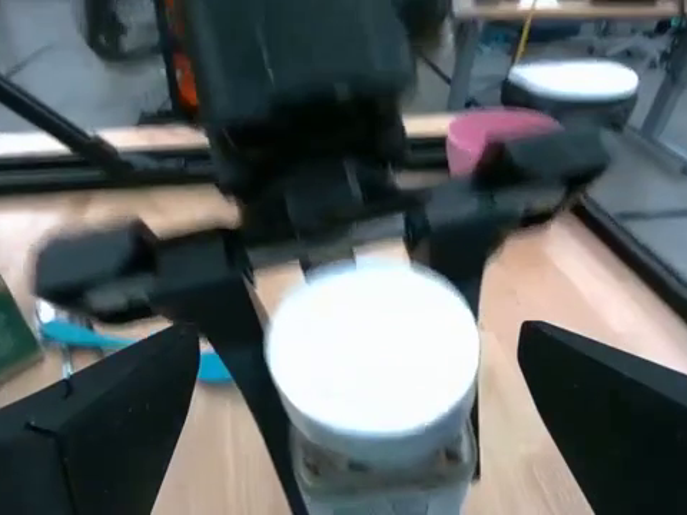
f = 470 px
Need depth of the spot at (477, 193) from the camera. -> About 14.9 cm from the camera.
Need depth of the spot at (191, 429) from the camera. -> About 29.8 cm from the camera.
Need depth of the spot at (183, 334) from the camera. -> About 9.7 cm from the camera.
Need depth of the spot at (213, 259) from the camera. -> About 13.6 cm from the camera.
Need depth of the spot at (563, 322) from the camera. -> About 39.4 cm from the camera.
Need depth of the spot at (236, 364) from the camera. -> About 13.6 cm from the camera.
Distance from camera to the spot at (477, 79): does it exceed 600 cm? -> no
